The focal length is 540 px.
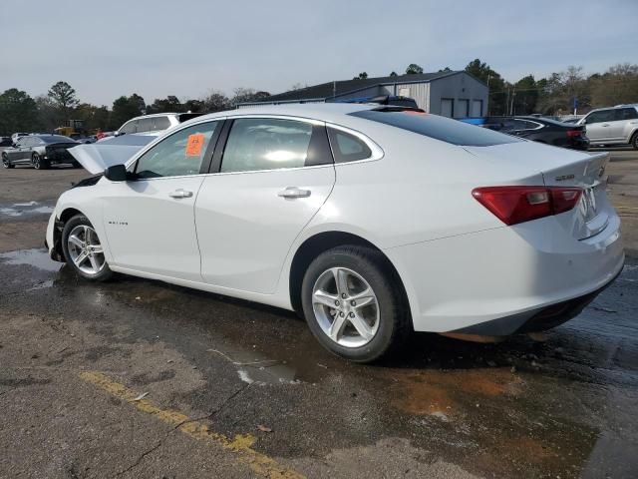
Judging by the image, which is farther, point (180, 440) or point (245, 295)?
point (245, 295)

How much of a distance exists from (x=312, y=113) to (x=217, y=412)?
2055mm

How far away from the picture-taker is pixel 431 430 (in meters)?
2.77

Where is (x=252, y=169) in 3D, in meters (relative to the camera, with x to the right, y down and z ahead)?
(-0.47, -0.50, 3.85)

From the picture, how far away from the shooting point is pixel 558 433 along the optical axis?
8.85 feet

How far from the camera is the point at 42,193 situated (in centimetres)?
1383

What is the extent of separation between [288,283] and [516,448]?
1.73 metres

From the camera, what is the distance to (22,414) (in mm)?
3004

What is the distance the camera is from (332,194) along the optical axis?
3.35 meters

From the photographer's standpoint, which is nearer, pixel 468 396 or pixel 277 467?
pixel 277 467

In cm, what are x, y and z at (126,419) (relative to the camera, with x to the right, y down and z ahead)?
(-104, 97, 293)

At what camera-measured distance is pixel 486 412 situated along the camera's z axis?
9.57 ft

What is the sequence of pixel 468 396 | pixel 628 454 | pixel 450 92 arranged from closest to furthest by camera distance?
pixel 628 454 → pixel 468 396 → pixel 450 92

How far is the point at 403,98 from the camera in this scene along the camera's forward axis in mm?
15094

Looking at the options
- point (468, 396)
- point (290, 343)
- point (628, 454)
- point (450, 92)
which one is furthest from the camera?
point (450, 92)

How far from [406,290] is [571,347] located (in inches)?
54.7

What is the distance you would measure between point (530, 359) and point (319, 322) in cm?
139

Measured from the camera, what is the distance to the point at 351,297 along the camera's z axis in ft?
11.1

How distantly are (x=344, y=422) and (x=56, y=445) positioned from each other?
146 cm

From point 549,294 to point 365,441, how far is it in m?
1.23

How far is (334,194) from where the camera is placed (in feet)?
11.0

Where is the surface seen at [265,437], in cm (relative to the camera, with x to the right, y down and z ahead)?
(-27, 100, 274)
